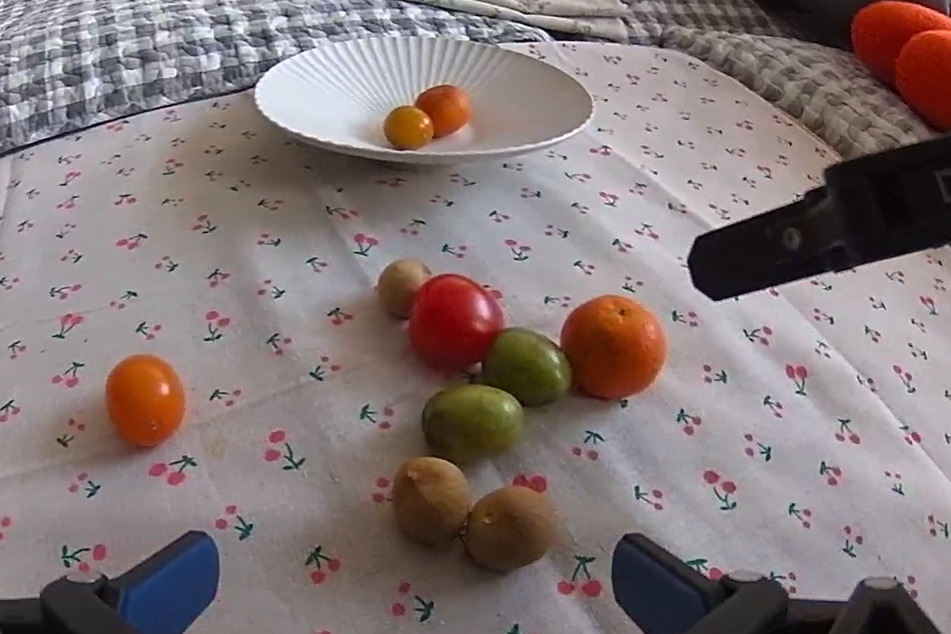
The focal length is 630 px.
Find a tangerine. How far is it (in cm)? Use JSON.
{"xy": [611, 335], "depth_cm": 22.9}
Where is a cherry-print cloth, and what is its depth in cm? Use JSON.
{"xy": [832, 430], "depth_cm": 23.9}
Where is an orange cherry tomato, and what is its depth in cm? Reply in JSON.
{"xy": [145, 396], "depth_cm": 21.3}
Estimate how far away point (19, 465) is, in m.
0.213
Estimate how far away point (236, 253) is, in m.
0.302
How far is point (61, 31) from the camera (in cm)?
40.6
